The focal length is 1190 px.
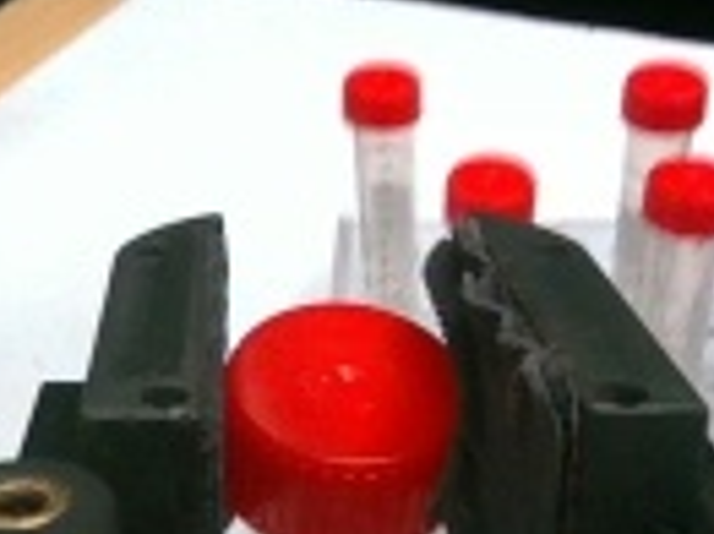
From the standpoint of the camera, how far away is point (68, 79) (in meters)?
0.601

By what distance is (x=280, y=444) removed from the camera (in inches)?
3.30

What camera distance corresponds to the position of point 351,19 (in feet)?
2.070

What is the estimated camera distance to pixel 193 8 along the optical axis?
0.657 m

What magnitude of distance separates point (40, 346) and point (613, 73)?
0.967 feet

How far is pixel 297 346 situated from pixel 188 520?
2.1 centimetres

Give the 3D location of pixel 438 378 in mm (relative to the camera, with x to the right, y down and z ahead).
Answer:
(6, 8, 90)

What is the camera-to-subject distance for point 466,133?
1.754 feet

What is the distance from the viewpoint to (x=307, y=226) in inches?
19.14

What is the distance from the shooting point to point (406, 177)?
336 mm

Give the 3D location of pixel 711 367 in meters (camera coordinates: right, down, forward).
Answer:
(0.090, 0.026, 0.316)

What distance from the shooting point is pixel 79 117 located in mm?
570

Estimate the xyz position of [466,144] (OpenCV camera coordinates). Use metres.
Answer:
(0.046, -0.053, 0.527)

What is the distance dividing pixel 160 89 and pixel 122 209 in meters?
0.104

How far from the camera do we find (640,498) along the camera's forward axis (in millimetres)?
72
